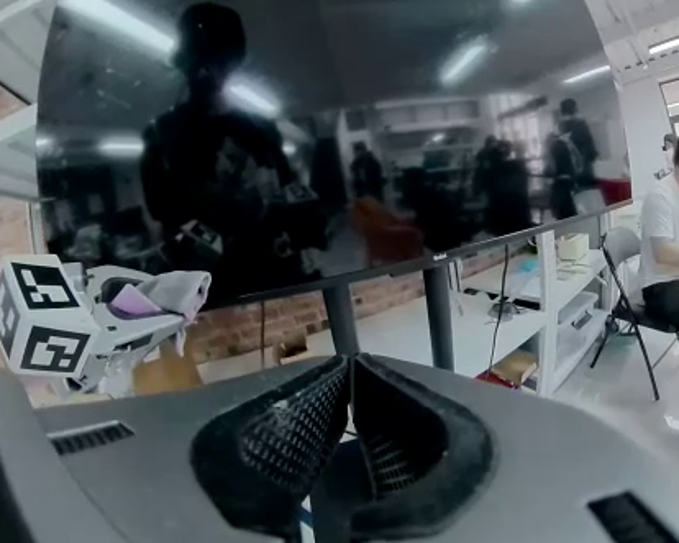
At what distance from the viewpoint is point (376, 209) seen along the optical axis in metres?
0.327

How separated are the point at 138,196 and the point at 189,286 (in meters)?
0.158

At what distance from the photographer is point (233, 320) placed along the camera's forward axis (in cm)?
112.2

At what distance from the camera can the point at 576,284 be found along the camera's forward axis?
3.075ft

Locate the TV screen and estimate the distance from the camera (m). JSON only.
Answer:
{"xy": [312, 58], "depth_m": 0.259}

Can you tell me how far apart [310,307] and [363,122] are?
1.028 metres

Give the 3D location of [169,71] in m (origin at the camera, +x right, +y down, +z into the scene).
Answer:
(-0.242, -0.267, 0.238)

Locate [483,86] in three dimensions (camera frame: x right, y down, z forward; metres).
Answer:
(0.229, -0.287, 0.290)

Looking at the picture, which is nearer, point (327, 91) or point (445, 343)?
point (327, 91)

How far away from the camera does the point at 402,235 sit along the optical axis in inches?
13.44

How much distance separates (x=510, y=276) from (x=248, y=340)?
4.708 feet

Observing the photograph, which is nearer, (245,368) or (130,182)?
(130,182)

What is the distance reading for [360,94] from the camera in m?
0.280

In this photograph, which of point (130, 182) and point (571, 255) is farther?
point (571, 255)

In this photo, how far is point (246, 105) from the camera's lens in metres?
0.269

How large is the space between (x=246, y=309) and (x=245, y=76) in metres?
1.028

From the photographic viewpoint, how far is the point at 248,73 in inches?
10.06

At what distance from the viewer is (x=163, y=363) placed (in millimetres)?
575
